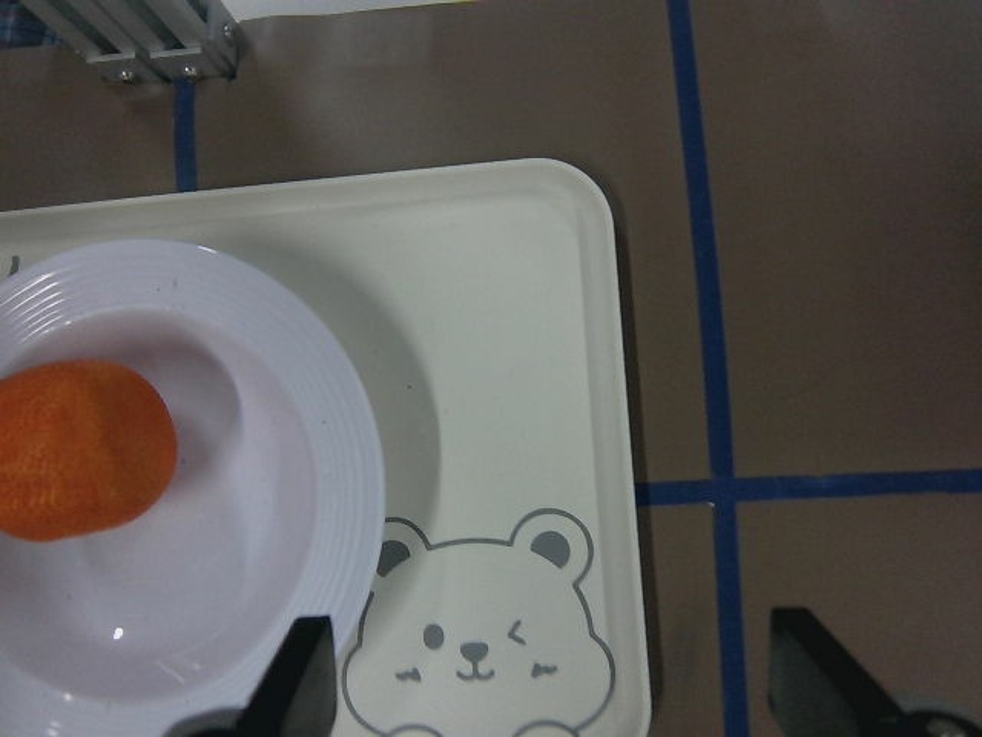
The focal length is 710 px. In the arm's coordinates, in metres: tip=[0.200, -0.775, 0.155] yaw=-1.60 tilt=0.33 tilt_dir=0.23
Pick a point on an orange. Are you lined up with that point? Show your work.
Orange: pixel (86, 429)
Where the gripper would land: (555, 574)
Error right in the image ≈ -0.165 m
Error up in the image ≈ 0.057 m
Image right, in the arm's axes = (cos(yaw), sin(yaw)) = (cos(-1.60), sin(-1.60)) = (-0.029, -1.000)
Image up, in the arm's axes = (-sin(yaw), cos(yaw)) = (1.000, -0.029)
Move = error right * image right + error up * image up = -0.165 * (-0.029, -1.000) + 0.057 * (1.000, -0.029) = (0.062, 0.163) m
New position = tip + move = (0.200, -0.775) + (0.062, 0.163) = (0.262, -0.612) m
Distance to move = sqrt(0.062^2 + 0.163^2) = 0.174 m
Lined up (within 0.02 m)? 0.174 >= 0.02, so no
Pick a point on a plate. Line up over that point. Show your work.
Plate: pixel (144, 625)
Where the gripper would land: (555, 574)
Error right in the image ≈ -0.181 m
Error up in the image ≈ -0.020 m
Image right, in the arm's axes = (cos(yaw), sin(yaw)) = (cos(-1.60), sin(-1.60)) = (-0.029, -1.000)
Image up, in the arm's axes = (-sin(yaw), cos(yaw)) = (1.000, -0.029)
Move = error right * image right + error up * image up = -0.181 * (-0.029, -1.000) + (-0.020) * (1.000, -0.029) = (-0.015, 0.182) m
New position = tip + move = (0.200, -0.775) + (-0.015, 0.182) = (0.185, -0.593) m
Distance to move = sqrt((-0.015)^2 + 0.182^2) = 0.183 m
Lined up already (within 0.02 m)? 0.183 >= 0.02, so no
